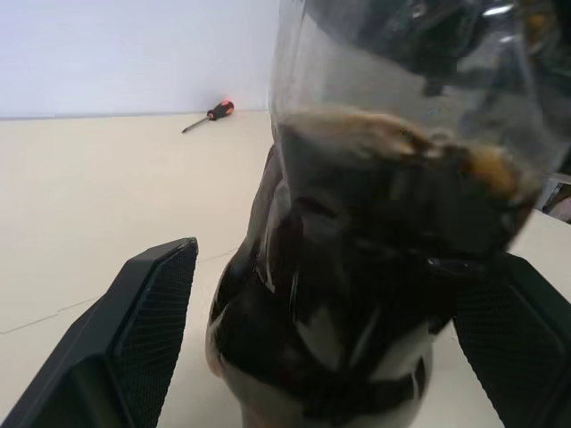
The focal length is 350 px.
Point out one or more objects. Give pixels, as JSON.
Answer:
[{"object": "dark drink", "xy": [357, 295]}]

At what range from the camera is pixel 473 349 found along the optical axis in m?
0.081

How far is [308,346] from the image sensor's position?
7.6 centimetres

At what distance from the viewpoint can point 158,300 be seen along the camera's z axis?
0.240 ft

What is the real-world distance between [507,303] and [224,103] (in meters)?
0.671

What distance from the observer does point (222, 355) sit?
87 millimetres

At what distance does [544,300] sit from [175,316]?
0.078m

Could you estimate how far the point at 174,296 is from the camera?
82 mm

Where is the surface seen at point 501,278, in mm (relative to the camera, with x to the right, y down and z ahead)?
(45, 13, 72)

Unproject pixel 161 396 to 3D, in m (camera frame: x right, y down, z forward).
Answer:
(-0.026, 0.038, 0.073)

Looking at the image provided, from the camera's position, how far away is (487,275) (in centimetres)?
7.5

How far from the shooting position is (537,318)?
0.212 ft

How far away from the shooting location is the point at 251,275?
90 mm

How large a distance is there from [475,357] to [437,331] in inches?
0.40

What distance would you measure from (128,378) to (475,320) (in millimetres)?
73
